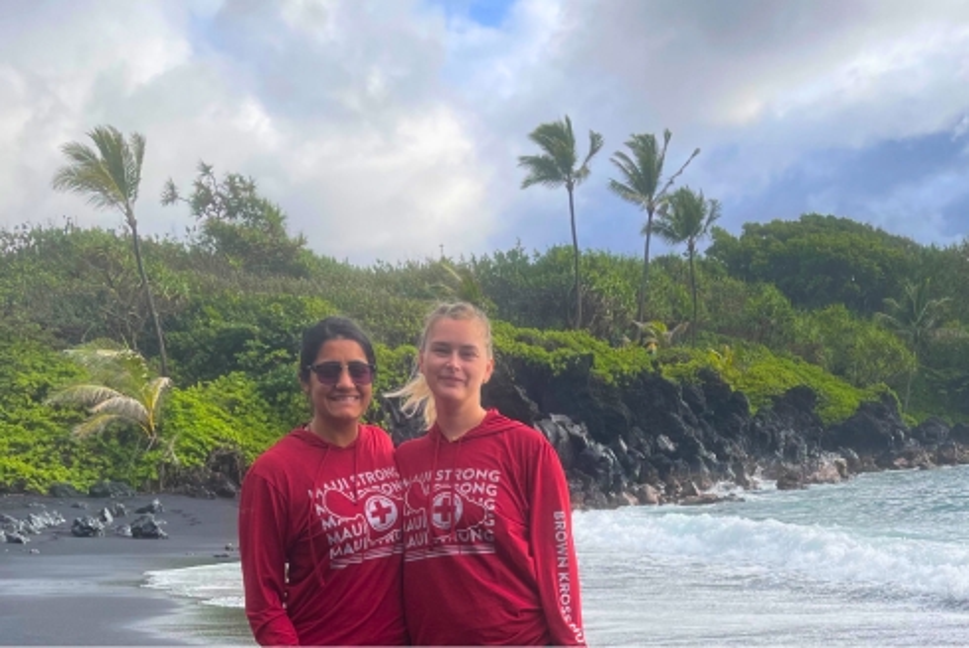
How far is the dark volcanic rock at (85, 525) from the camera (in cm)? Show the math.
Opposite edges: (70, 527), (104, 527)
Physical size ≈ 39.4 cm
Size in pixels = 104 − 70 = 34 px
Focal length ≈ 1050 px
Depth = focal length × physical size / size in pixels = 1050 × 39.4 / 34 = 1216.8 cm
